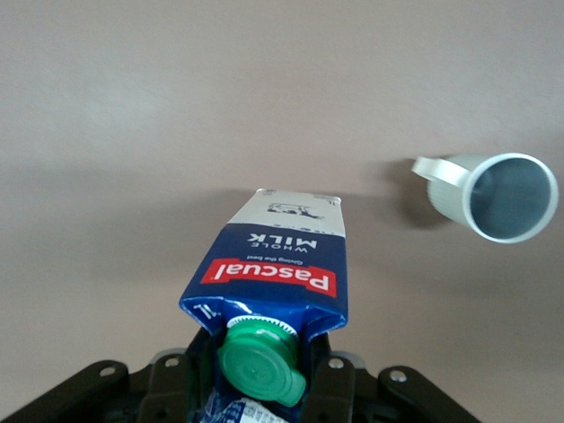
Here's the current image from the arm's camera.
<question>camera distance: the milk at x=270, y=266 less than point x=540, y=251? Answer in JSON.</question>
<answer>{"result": true}</answer>
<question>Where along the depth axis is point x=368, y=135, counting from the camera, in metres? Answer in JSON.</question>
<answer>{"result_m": 0.395}</answer>
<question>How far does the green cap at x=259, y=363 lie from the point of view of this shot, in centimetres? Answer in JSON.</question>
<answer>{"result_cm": 12.9}</answer>
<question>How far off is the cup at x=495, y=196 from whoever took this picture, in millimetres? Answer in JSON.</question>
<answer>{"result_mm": 390}</answer>
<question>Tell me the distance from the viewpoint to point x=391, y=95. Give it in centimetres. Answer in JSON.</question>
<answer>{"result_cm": 38.6}</answer>
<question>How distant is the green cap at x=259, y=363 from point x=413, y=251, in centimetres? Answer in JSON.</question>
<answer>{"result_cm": 33.6}</answer>
